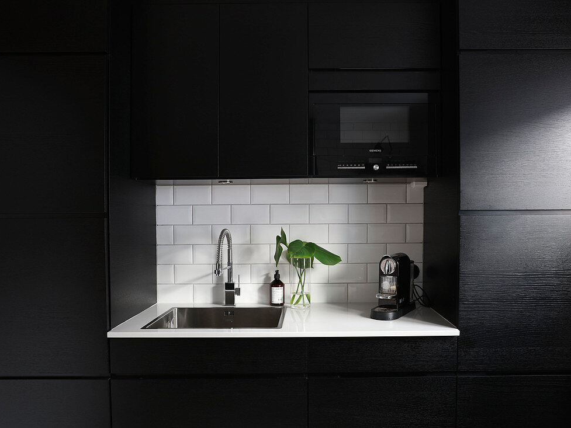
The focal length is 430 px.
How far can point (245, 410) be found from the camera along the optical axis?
5.53ft

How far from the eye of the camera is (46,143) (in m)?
1.69

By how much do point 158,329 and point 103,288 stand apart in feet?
0.89

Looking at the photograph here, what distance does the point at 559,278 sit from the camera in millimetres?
1708

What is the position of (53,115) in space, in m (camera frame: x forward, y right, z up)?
(1.70, -0.92, 0.39)

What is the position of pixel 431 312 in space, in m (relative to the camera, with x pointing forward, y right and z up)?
(1.99, 0.67, -0.46)

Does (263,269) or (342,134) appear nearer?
(342,134)

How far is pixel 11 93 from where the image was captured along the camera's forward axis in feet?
5.56

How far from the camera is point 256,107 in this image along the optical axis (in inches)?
73.6

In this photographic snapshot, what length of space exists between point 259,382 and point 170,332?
40 cm

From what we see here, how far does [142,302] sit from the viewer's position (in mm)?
2028

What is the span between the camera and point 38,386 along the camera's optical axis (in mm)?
1683

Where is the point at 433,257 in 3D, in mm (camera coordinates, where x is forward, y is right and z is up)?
(2031, 700, -207)

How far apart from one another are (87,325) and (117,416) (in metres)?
0.37

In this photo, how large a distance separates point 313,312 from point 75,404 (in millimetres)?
1055

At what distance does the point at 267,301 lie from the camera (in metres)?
2.24

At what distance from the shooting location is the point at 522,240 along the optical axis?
171 centimetres

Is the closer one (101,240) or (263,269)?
(101,240)

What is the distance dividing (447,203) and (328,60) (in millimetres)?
803

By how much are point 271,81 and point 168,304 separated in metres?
1.22
